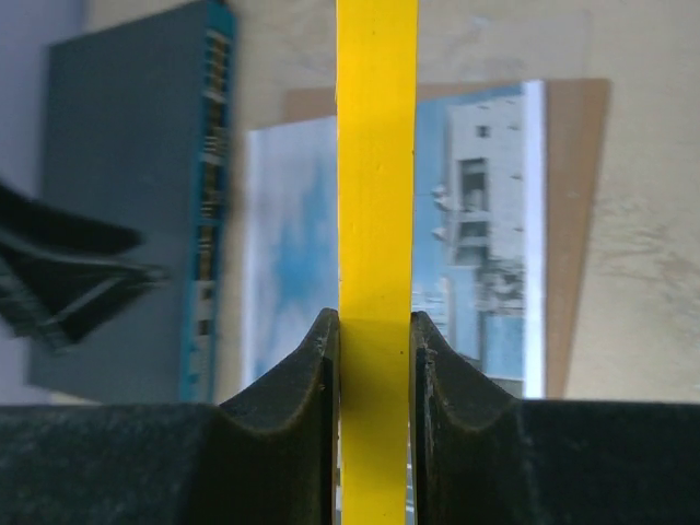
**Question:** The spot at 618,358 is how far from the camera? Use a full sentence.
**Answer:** The estimated depth of the spot at 618,358 from the camera is 0.327 metres.

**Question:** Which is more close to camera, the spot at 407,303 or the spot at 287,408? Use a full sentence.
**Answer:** In the comparison between the spot at 407,303 and the spot at 287,408, the closer to the camera is the spot at 287,408.

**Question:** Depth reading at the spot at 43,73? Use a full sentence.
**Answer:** The camera is separated from the spot at 43,73 by 0.687 metres.

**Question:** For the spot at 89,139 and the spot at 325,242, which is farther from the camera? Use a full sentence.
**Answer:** When the spot at 89,139 and the spot at 325,242 are compared by camera distance, the farther is the spot at 89,139.

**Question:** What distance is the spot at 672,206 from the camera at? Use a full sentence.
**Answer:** The camera is separated from the spot at 672,206 by 0.315 metres.

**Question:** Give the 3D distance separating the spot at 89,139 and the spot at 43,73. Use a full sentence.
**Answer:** The 3D distance between the spot at 89,139 and the spot at 43,73 comes to 0.194 metres.

